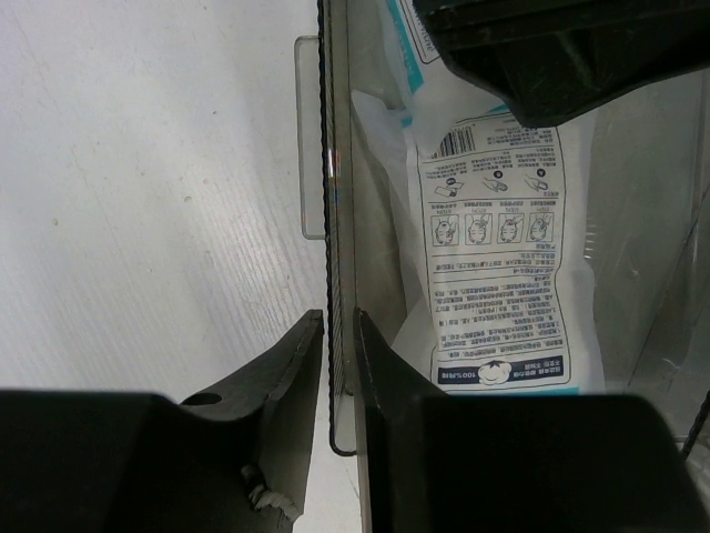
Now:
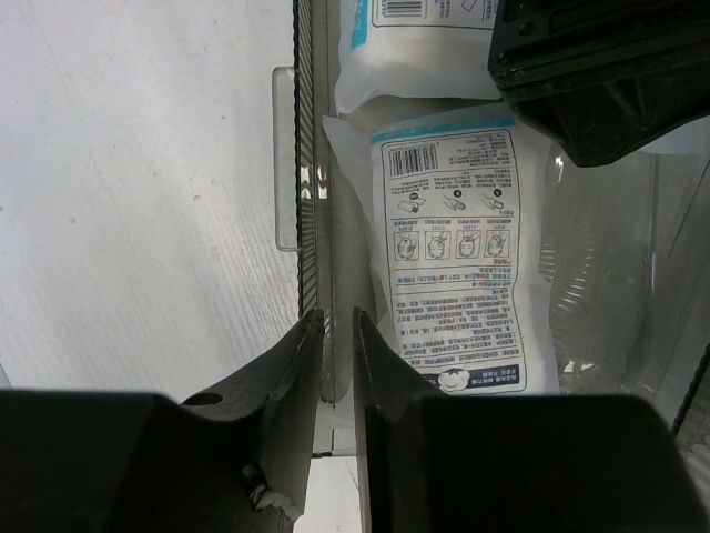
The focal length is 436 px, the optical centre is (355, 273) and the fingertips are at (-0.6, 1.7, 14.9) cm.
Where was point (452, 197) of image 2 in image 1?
[492, 178]
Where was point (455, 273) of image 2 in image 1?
[496, 259]
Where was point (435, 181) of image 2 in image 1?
[473, 164]
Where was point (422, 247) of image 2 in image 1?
[461, 231]
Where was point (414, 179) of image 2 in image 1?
[450, 162]
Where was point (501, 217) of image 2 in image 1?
[546, 198]
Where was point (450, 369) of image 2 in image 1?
[491, 361]
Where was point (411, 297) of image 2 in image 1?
[449, 285]
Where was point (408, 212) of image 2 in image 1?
[446, 197]
